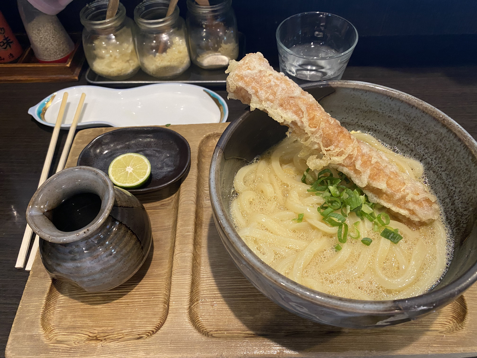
I'd like to know the width of the tempura piece. Use cm. Answer in JSON. Answer: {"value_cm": 3.4}
Looking at this picture, how long is the tempura piece (cm)? Answer in JSON. Answer: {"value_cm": 16.9}
How long is the small black dish in actual size (cm)? Answer in JSON. Answer: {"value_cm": 9.5}
The white ceramic plate length (cm)? Answer in JSON. Answer: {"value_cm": 22.5}
how far away is the white ceramic plate from the camera in this shot
Use cm. Answer in JSON. Answer: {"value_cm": 42.9}
